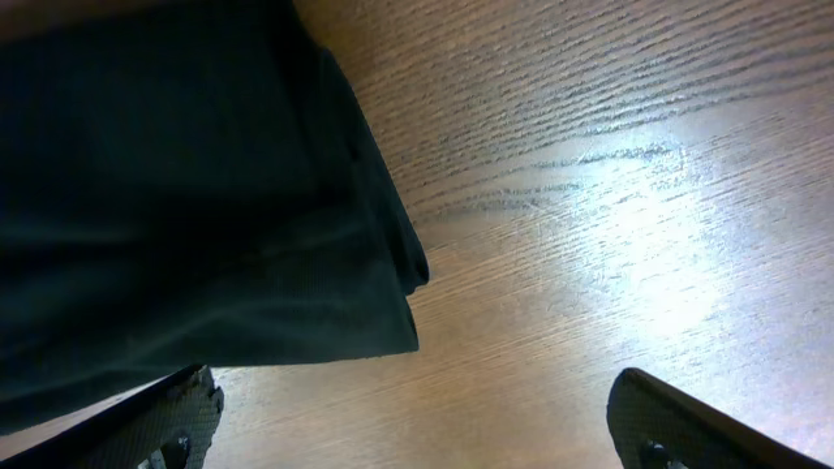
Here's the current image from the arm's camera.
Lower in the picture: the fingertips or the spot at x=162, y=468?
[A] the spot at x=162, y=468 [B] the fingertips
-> A
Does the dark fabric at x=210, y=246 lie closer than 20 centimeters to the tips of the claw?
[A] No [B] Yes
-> B
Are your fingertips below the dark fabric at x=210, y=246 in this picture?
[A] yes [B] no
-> A
